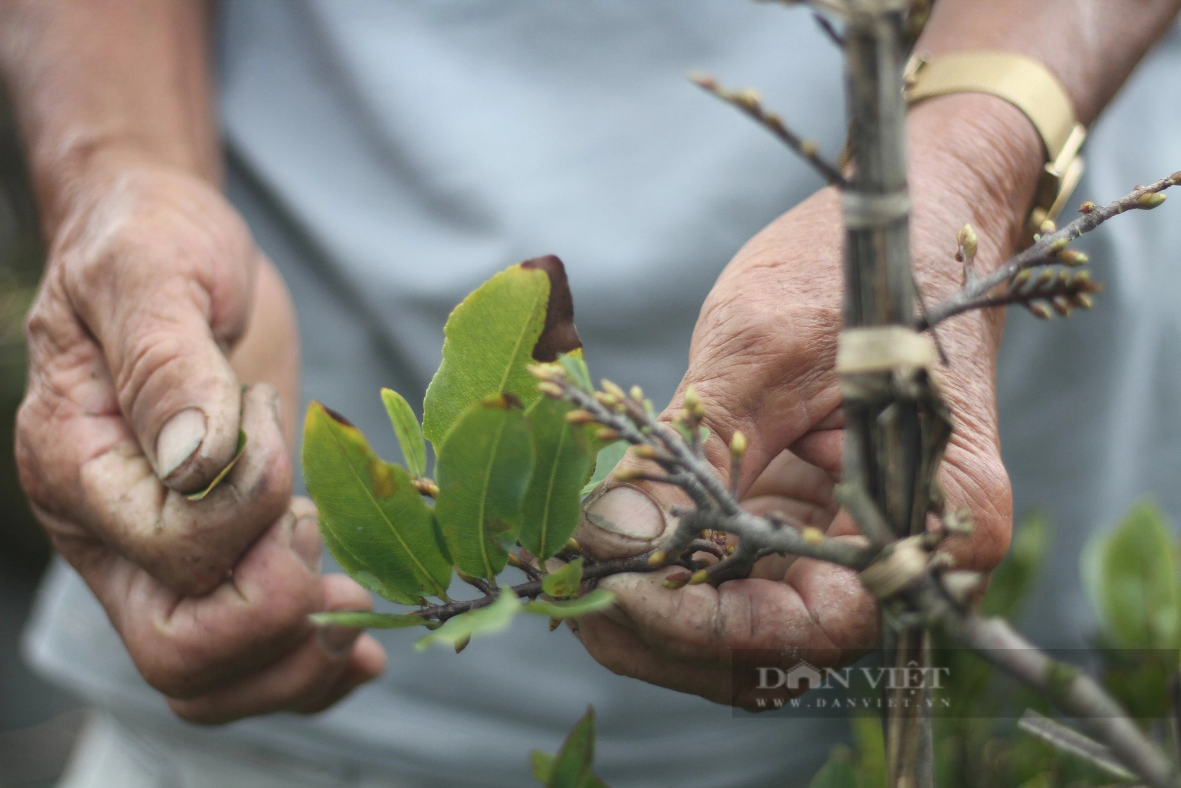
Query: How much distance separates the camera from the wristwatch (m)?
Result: around 0.408 m
